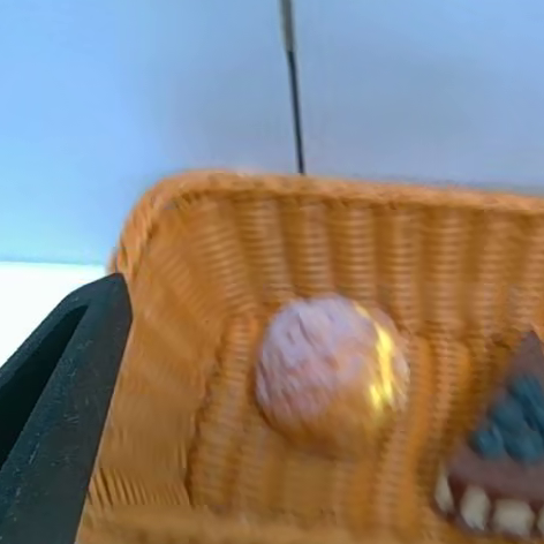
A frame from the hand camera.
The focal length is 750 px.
Q1. If you faced the camera, which of your ears, right or left, would be farther from the basket at <407, 249>? Answer in JSON.
A1. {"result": "right"}

Q2. Would a gripper nudging the basket at <407, 249> straight to the image's vertical midline push it left or right? Answer in JSON.
A2. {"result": "left"}

